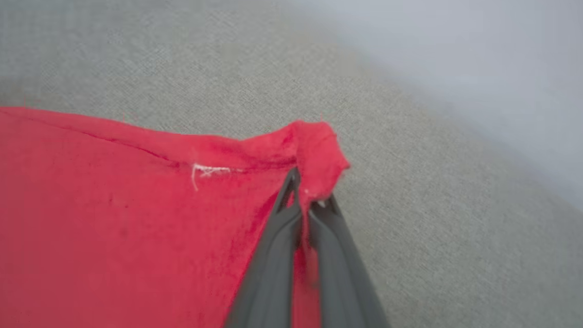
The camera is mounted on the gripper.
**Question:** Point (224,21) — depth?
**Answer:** It's roughly 11.2 inches from the lens.

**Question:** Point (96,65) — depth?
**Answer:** It's roughly 9.2 inches from the lens.

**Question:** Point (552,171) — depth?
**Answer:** It's roughly 14.2 inches from the lens.

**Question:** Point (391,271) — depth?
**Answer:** It's roughly 7.4 inches from the lens.

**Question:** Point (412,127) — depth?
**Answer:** It's roughly 10.0 inches from the lens.

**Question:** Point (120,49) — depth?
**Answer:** It's roughly 9.6 inches from the lens.

